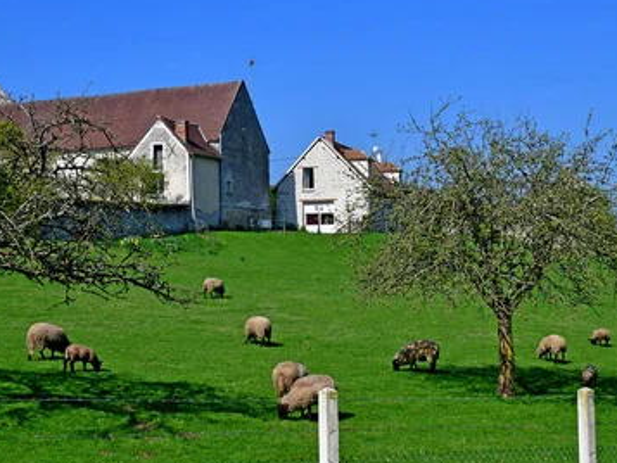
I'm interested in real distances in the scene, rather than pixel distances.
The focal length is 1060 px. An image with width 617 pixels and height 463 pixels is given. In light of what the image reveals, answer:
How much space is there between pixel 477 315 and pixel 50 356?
881 inches

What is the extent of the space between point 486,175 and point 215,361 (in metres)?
9.75

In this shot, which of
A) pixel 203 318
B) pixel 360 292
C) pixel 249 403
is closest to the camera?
pixel 249 403

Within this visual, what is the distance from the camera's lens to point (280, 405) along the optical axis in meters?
22.8

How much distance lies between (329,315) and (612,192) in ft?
53.3

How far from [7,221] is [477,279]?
1245cm

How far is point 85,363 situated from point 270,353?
6.62m

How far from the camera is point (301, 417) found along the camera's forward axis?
2331cm

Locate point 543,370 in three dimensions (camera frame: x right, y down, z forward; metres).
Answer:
(7.53, 4.46, 34.01)

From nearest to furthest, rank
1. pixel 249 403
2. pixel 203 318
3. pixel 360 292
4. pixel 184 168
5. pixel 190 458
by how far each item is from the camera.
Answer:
pixel 190 458 → pixel 249 403 → pixel 360 292 → pixel 203 318 → pixel 184 168

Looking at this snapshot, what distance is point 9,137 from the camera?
21916 millimetres

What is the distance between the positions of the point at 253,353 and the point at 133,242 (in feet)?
41.1

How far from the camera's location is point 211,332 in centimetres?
3720

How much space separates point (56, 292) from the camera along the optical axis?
149 feet

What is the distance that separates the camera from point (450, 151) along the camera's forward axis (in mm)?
28118

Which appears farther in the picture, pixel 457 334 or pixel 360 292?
pixel 457 334

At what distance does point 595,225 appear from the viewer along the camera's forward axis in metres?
27.1

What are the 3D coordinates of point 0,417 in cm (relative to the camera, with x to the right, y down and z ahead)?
(-599, 362, 2033)

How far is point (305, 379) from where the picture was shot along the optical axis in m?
23.7

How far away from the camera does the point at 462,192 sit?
1075 inches

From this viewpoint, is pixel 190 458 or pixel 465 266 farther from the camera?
pixel 465 266

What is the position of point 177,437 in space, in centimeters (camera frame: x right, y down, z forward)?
(-253, 397, 2017)

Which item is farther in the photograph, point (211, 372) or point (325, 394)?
point (211, 372)
